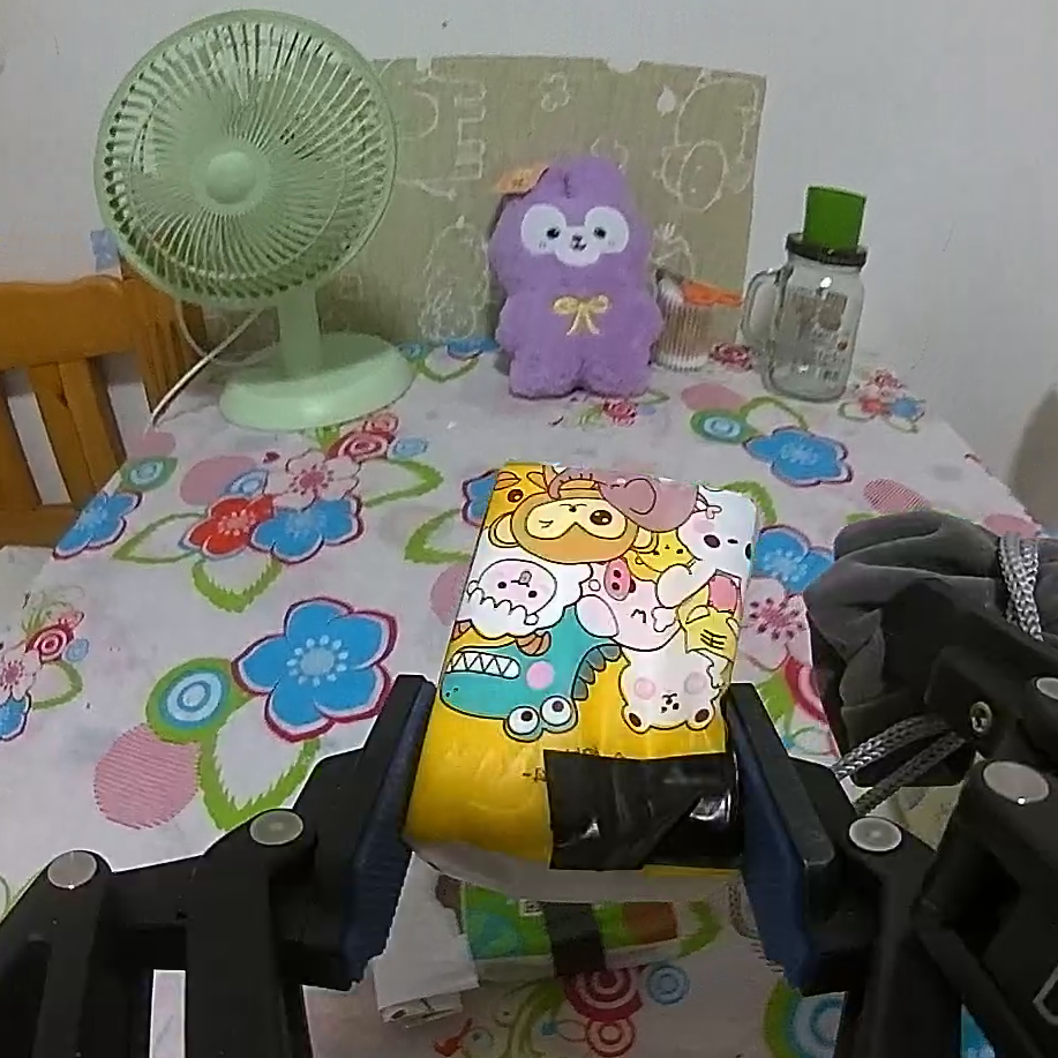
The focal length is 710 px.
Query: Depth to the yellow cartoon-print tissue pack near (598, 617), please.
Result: 11.6 centimetres.
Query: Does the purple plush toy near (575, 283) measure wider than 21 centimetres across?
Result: No.
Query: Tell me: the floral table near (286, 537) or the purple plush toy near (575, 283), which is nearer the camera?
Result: The floral table.
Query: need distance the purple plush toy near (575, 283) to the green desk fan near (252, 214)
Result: 26.6 centimetres.
